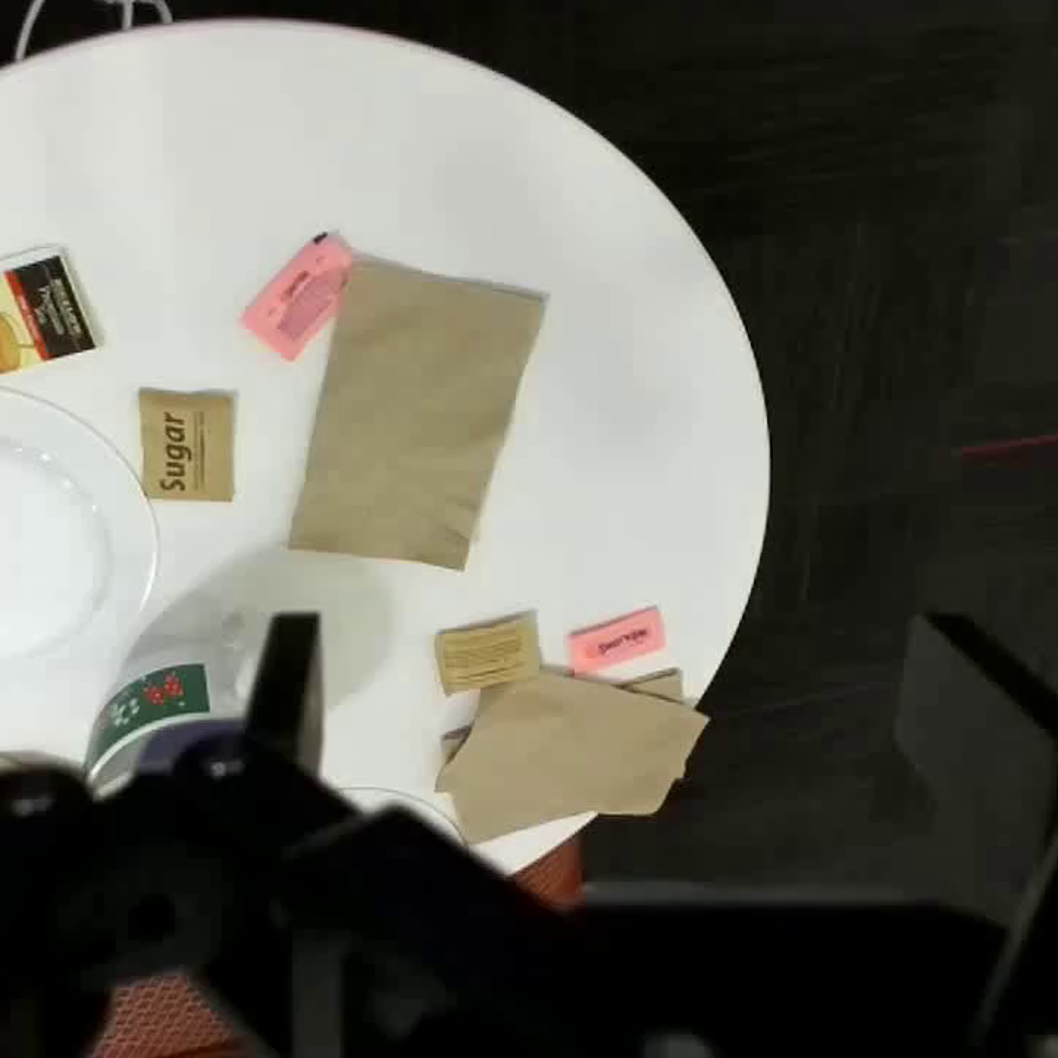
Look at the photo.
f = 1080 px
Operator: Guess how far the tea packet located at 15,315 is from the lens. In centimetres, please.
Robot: 51.3 cm.
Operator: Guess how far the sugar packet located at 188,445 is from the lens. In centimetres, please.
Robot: 56.2 cm.
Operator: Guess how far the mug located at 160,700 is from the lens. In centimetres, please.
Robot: 56.2 cm.
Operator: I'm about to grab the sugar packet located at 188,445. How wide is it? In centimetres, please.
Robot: 4.7 cm.
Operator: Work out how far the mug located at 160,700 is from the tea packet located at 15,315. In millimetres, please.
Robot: 205 mm.
